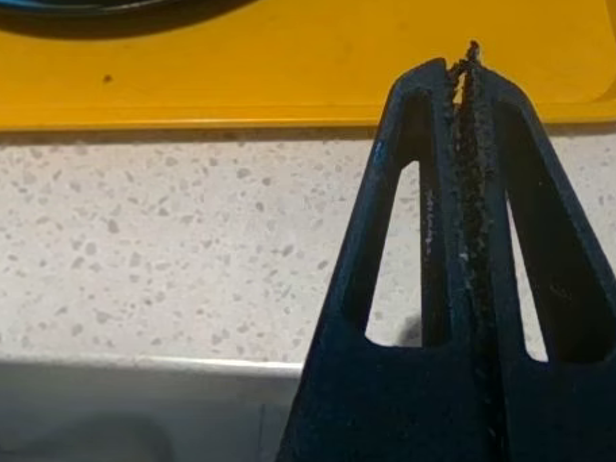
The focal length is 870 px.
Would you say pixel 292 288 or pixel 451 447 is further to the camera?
pixel 292 288

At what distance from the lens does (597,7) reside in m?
0.320

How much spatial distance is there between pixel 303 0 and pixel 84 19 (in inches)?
3.10

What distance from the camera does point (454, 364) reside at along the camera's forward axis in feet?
0.280

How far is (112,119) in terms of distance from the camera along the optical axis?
28.5 centimetres

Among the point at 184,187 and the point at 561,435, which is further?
the point at 184,187

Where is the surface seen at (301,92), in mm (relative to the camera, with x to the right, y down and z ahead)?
(-2, -49, 303)

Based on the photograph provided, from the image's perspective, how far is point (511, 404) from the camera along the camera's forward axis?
0.080 m

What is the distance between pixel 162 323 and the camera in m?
0.271

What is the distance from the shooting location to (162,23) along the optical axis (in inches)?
12.33

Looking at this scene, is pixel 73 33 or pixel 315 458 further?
pixel 73 33

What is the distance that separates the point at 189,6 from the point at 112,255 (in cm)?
9.9

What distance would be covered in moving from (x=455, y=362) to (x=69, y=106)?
236mm

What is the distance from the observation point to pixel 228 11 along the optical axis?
0.316 m

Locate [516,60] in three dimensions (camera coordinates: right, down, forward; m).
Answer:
(0.076, -0.063, 0.310)

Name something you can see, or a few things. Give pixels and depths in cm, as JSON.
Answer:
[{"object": "tray", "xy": [366, 66], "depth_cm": 30.7}]

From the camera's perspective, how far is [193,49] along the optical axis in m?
0.309

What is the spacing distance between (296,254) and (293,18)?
0.303 ft
